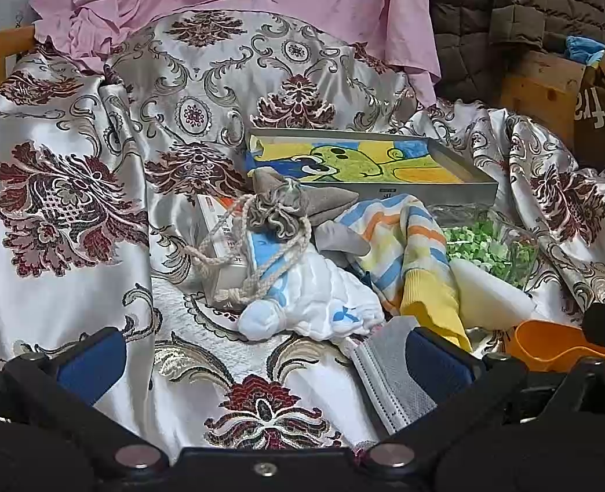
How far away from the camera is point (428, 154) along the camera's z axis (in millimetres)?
785

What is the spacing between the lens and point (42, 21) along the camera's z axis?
2.622ft

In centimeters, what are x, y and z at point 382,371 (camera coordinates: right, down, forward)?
(5.2, 8.0, 26.9)

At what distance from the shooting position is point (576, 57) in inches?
29.99

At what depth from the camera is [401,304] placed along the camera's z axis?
13.35 inches

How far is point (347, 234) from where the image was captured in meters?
0.360

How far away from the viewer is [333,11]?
1145mm

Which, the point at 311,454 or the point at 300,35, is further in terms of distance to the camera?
the point at 300,35

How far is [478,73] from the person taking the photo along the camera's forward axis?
93.0cm

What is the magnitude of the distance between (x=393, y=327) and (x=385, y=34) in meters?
0.971

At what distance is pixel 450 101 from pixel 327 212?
0.780 metres

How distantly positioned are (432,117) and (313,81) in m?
0.321

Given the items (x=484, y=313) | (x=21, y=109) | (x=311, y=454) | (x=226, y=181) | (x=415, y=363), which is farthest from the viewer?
(x=226, y=181)

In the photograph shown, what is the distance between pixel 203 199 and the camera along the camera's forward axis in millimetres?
416

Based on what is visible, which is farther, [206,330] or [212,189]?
[212,189]

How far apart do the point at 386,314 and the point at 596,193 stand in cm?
41.9

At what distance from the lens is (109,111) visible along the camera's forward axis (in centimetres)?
49.5

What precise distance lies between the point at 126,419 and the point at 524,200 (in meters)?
0.574

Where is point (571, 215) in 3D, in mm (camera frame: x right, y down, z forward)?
(394, -39, 544)

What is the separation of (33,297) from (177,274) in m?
0.141

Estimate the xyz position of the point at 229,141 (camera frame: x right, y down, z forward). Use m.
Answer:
(-0.123, -0.176, 0.713)

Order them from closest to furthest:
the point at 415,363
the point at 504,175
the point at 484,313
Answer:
the point at 415,363, the point at 484,313, the point at 504,175

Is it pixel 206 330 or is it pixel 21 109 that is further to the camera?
pixel 21 109
